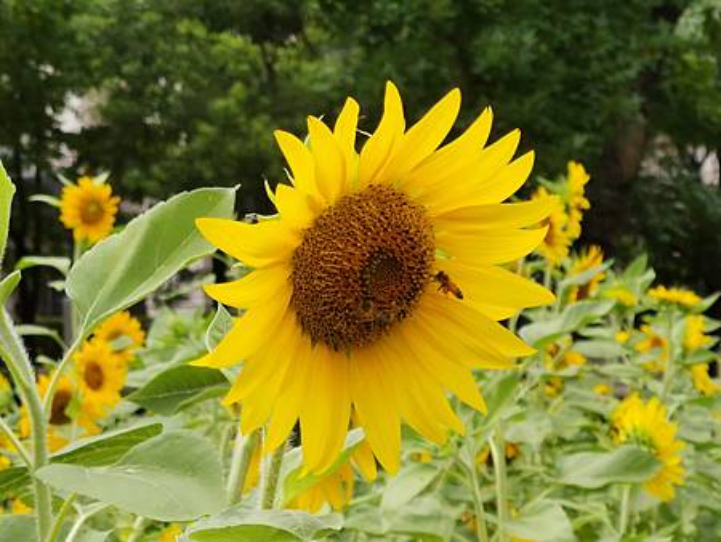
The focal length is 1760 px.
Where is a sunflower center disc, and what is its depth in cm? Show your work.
Pixel: (361, 266)
Edge pixels: (313, 342), (407, 198)
Size in pixels = √((407 - 313)² + (342 - 198)²) = 172 px
Actual size ≈ 8.0 cm
Depth = focal length × actual size / size in pixels = 1760 × 8.0 / 172 = 81.9 cm
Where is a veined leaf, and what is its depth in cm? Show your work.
Pixel: (143, 254)
Edge pixels: (76, 305), (231, 188)
Size in pixels = √((231 - 76)² + (305 - 188)²) = 194 px
Actual size ≈ 8.8 cm
Depth = focal length × actual size / size in pixels = 1760 × 8.8 / 194 = 79.8 cm
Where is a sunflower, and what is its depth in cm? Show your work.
Pixel: (378, 279)
Edge pixels: (269, 449), (487, 109)
Size in pixels = √((487 - 269)² + (449 - 109)²) = 404 px
Actual size ≈ 18.4 cm
Depth = focal length × actual size / size in pixels = 1760 × 18.4 / 404 = 80.2 cm
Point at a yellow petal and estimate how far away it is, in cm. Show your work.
Pixel: (377, 408)
Edge pixels: (361, 348), (393, 473)
Size in pixels = √((393 - 361)² + (473 - 348)²) = 129 px
Actual size ≈ 5.9 cm
Depth = focal length × actual size / size in pixels = 1760 × 5.9 / 129 = 80.5 cm
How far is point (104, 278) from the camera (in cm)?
80.4
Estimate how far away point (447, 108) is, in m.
0.76
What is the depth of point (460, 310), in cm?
81.6
